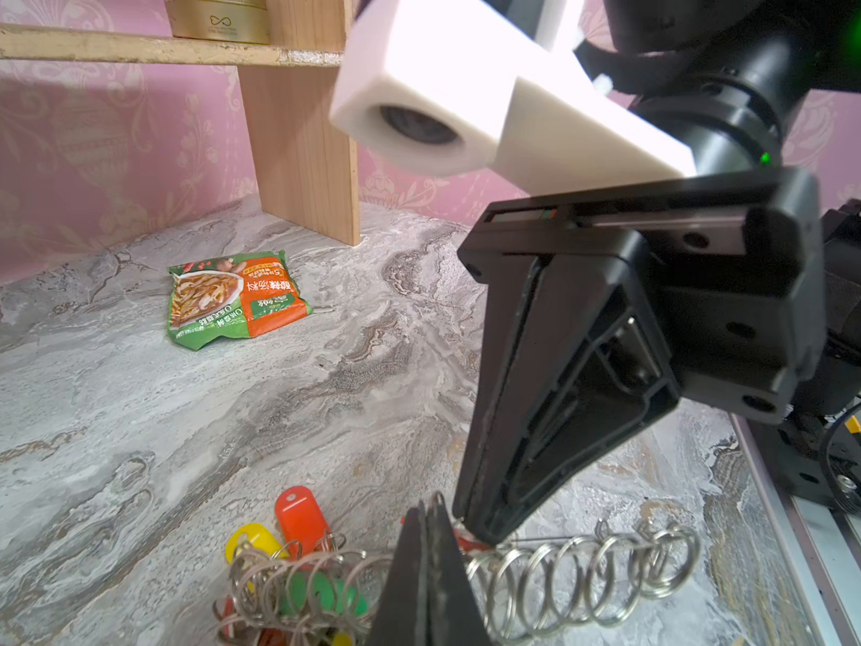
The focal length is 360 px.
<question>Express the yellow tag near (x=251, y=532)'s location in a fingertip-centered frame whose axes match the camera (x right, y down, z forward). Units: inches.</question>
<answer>[-4.0, 2.5, 4.5]</answer>
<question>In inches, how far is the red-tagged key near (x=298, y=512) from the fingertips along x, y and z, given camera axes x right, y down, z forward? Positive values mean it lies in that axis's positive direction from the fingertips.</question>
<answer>[-3.0, 2.3, 4.8]</answer>
